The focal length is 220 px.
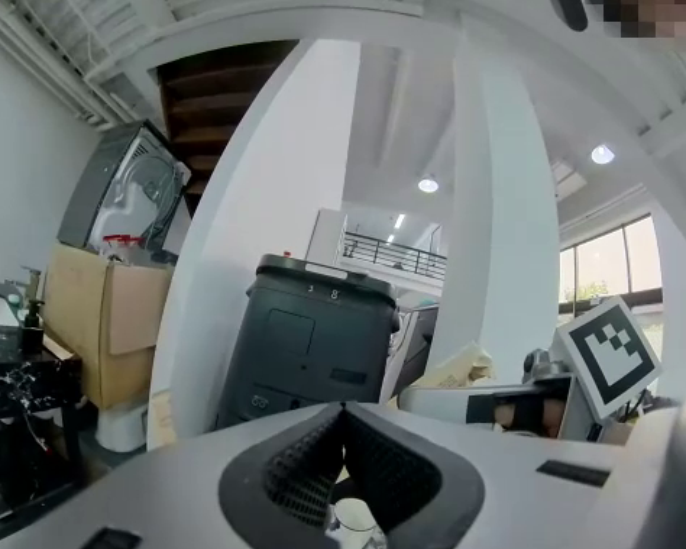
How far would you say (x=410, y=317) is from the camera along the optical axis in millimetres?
1136

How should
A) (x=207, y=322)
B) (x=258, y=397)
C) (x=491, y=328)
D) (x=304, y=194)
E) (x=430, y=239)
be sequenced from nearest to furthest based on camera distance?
1. (x=491, y=328)
2. (x=258, y=397)
3. (x=207, y=322)
4. (x=304, y=194)
5. (x=430, y=239)

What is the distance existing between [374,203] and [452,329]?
5471 millimetres

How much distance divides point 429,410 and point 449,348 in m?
0.397

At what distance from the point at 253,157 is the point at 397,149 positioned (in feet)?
16.392

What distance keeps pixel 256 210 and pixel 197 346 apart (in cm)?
62.9

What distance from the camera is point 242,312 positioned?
3.261 ft

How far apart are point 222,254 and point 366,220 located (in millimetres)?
5572

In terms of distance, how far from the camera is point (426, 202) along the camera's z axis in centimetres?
540.9

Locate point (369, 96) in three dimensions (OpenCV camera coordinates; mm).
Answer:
(511, -3402, 3571)

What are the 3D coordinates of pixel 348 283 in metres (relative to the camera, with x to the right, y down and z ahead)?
(0.015, 0.026, 0.659)

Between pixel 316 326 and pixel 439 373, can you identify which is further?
pixel 316 326

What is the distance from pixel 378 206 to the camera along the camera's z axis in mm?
5580

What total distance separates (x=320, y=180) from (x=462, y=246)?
169.7 centimetres

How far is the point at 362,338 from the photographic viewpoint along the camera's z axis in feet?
2.224

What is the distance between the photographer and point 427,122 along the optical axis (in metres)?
4.034

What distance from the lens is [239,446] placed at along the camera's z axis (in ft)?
0.184

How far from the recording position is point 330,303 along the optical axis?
691 millimetres

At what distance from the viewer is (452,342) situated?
0.471m

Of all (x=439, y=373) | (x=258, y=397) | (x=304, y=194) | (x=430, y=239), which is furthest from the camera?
(x=430, y=239)

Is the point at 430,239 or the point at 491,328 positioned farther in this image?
the point at 430,239

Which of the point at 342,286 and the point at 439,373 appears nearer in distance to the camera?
the point at 439,373

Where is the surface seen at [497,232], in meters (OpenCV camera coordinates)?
(0.322, -0.093, 0.404)
